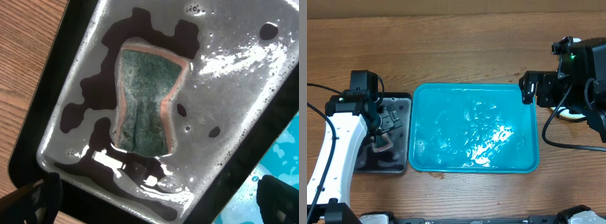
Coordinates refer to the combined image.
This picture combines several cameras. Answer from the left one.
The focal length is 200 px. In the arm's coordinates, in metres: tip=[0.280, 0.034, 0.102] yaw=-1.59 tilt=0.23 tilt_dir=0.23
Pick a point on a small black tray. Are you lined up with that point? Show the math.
Small black tray: at (259, 81)
Spot straight below the gripper: (165, 129)
Offset right in the image: about 0.083 m
Offset up in the image: about 0.042 m
Image right, in the arm's axes = (cos(yaw), sin(yaw)) = (cos(-1.59), sin(-1.59)) = (-0.019, -1.000)
Image up, in the arm's axes = (-sin(yaw), cos(yaw)) = (1.000, -0.019)
Move = offset right * image right + offset up * image up = 0.083 * (-0.019, -1.000) + 0.042 * (1.000, -0.019) = (0.040, -0.084) m
New position = tip + move = (0.280, 0.034) + (0.040, -0.084) = (0.320, -0.050) m
Distance to move = sqrt(0.040^2 + (-0.084)^2) = 0.093 m
Lined up (within 0.02 m)? 0.093 >= 0.02, so no
